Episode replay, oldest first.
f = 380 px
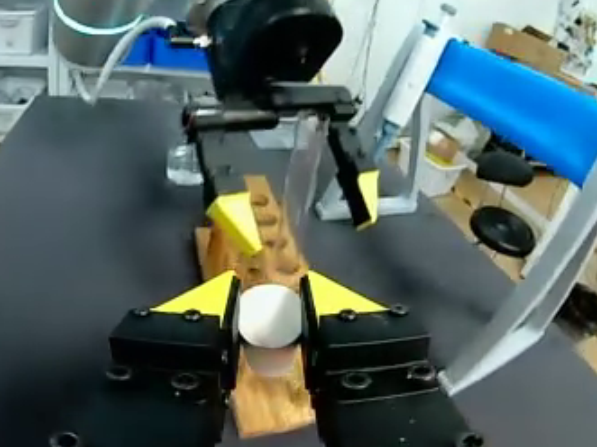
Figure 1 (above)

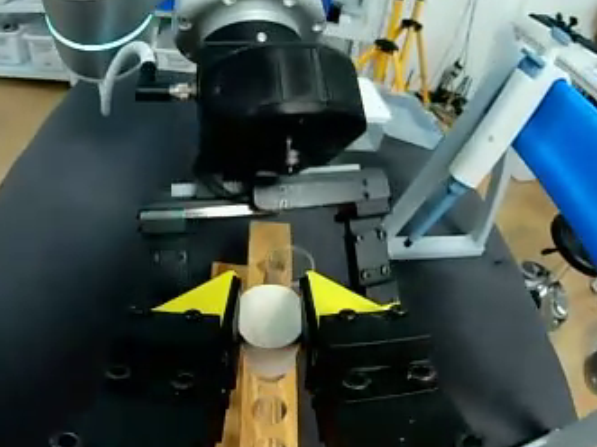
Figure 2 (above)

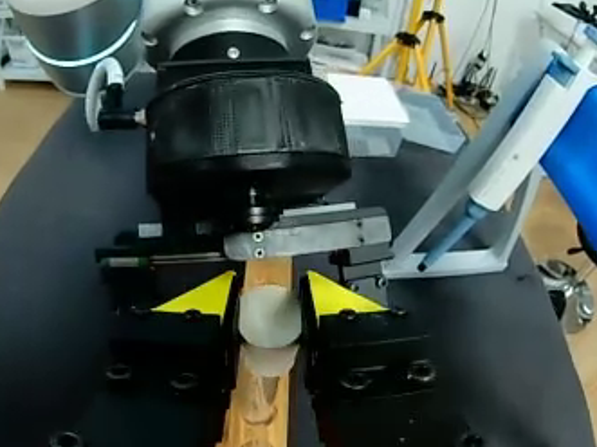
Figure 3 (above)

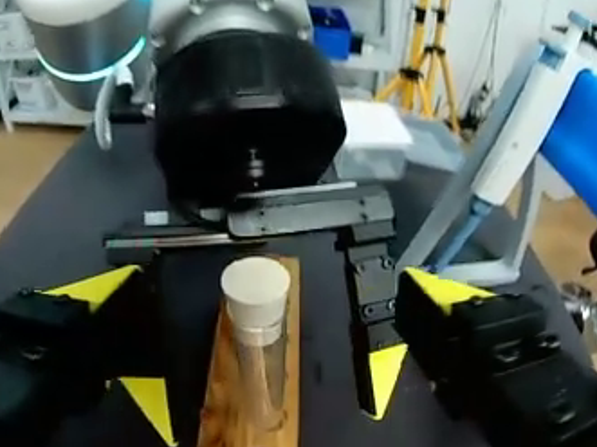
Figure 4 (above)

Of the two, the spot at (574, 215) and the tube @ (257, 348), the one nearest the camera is the tube @ (257, 348).
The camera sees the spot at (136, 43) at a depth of 24.7 cm.
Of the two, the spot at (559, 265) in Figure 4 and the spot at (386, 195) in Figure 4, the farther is the spot at (559, 265) in Figure 4.
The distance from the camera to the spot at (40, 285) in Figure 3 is 33.1 cm.
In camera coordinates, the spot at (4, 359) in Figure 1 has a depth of 23.2 cm.
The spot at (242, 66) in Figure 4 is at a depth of 10.1 cm.
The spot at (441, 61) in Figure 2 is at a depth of 236.4 cm.
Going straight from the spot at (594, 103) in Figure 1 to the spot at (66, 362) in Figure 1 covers 47.2 cm.
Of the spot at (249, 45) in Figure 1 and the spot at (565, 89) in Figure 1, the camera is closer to the spot at (249, 45) in Figure 1.
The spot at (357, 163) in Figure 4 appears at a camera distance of 52.7 cm.
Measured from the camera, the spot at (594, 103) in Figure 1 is 22.7 cm away.
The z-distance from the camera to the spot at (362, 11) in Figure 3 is 165.8 cm.
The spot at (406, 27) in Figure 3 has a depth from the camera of 154.7 cm.
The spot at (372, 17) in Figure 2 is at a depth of 186.7 cm.
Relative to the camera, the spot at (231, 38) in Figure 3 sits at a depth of 15.3 cm.
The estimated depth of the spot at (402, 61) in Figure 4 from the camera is 171.0 cm.
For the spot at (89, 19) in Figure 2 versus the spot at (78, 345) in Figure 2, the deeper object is the spot at (78, 345) in Figure 2.
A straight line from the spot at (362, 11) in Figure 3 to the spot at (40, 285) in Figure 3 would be 183.2 cm long.
